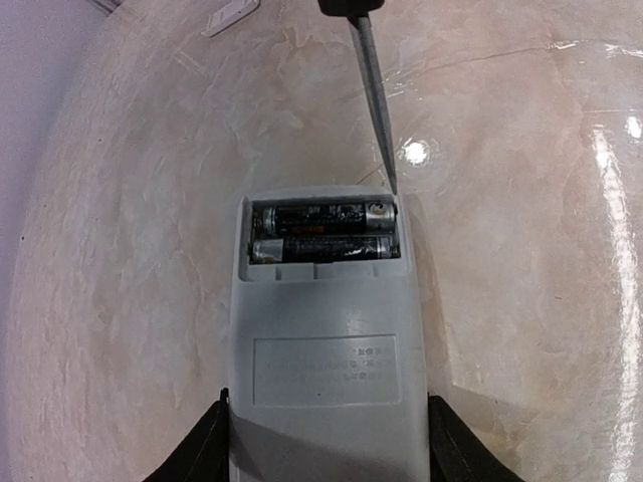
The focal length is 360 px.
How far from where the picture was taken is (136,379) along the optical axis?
0.17m

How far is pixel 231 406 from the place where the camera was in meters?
0.09

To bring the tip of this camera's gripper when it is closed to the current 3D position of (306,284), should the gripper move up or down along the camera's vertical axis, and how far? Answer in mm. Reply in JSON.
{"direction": "up", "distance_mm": 39}

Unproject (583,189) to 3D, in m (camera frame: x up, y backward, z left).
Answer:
(0.017, -0.091, -0.082)

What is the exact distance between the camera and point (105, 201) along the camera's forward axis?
0.786ft

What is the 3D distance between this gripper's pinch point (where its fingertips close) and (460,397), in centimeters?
4.1

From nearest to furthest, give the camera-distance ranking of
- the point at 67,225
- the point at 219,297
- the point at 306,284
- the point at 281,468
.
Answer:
the point at 281,468 → the point at 306,284 → the point at 219,297 → the point at 67,225

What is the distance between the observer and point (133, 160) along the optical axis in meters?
0.23

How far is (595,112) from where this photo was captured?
0.09 m

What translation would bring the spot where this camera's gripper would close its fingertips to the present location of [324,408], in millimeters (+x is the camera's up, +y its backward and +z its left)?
(8, 9, 1)

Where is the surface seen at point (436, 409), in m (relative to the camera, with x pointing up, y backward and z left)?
(-0.044, -0.083, -0.030)

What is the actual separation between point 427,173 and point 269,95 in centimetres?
9.7

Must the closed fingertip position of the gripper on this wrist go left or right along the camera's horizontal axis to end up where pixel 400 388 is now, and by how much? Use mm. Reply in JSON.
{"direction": "right", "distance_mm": 19}

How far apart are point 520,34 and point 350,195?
0.10 metres

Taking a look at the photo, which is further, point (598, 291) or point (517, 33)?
point (517, 33)

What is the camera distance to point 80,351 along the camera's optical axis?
213 millimetres

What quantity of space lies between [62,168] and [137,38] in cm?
17.6

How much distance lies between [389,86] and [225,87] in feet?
0.35

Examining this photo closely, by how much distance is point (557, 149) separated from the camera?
3.83 inches

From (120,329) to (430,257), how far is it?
0.602ft

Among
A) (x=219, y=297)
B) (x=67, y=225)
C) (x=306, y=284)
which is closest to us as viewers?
(x=306, y=284)

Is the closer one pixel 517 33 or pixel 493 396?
pixel 493 396

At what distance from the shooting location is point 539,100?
4.08 inches

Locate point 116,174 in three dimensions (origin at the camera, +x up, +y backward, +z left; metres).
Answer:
(0.053, -0.242, 0.161)

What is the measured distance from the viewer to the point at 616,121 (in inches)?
3.44

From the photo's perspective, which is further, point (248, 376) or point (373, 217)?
point (373, 217)

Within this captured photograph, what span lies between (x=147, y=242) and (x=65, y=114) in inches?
15.96
